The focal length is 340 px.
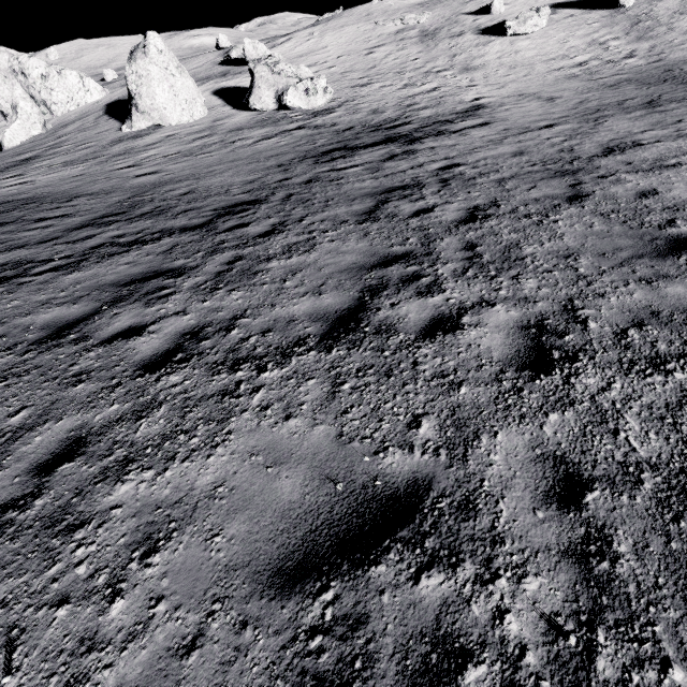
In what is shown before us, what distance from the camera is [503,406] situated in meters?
2.96

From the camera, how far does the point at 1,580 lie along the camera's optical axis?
2295 mm

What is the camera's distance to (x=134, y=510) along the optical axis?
2.58 meters

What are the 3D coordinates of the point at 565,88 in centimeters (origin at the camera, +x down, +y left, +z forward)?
(-1444, -1255, 1945)

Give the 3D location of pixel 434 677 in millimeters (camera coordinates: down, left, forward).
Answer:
(1658, -450, 1703)

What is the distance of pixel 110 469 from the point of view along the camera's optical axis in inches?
114

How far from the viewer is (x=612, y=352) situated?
3.33 metres

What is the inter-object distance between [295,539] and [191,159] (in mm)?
17891

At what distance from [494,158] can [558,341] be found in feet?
28.2

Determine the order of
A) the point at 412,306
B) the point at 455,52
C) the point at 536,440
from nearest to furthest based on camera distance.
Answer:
the point at 536,440
the point at 412,306
the point at 455,52

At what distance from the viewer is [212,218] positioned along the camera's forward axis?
28.4 feet

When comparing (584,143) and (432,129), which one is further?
(432,129)

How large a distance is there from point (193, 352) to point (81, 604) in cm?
250

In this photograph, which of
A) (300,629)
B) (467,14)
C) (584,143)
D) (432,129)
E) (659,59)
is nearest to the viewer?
(300,629)

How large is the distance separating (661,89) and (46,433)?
23.8 m

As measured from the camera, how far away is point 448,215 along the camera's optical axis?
6.88 m

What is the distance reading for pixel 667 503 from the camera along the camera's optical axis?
221 cm

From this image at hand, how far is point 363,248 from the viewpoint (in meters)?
6.05

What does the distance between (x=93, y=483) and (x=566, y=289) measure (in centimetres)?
536

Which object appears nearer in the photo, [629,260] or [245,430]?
[245,430]

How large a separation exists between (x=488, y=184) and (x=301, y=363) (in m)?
7.11

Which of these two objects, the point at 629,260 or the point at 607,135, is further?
the point at 607,135

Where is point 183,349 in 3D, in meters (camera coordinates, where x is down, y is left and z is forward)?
(0.07, 1.96, 4.20)
